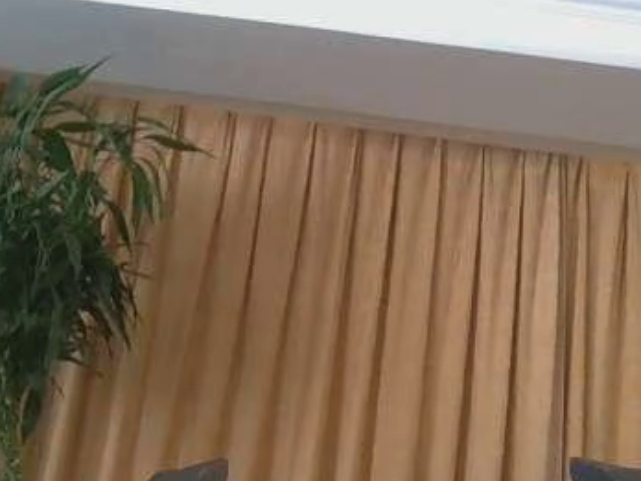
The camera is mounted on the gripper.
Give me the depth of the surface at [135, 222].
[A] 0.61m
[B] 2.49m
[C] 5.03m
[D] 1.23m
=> [B]
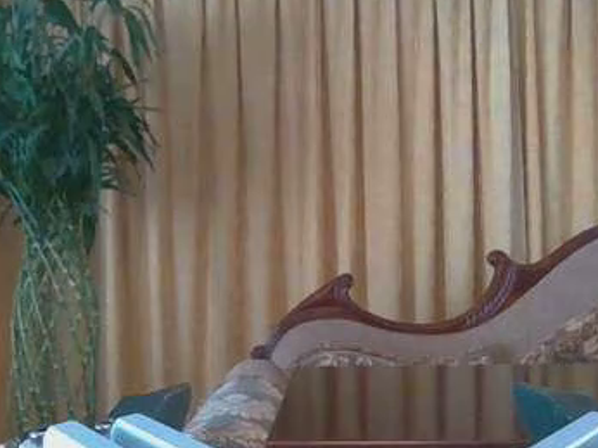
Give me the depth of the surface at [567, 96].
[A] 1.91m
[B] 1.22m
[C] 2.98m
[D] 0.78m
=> [C]
